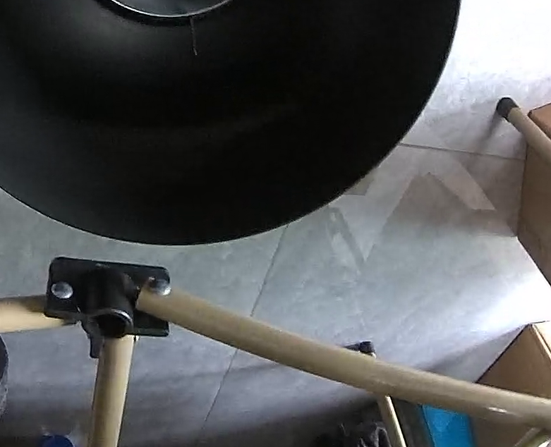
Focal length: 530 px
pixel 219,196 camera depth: 10 in.
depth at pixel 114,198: 9 in.
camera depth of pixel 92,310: 8 in.
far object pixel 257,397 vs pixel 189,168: Pixel 257,397.
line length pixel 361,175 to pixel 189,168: 4 in.
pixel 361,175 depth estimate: 9 in.
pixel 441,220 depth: 26 in.
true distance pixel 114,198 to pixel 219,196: 2 in.
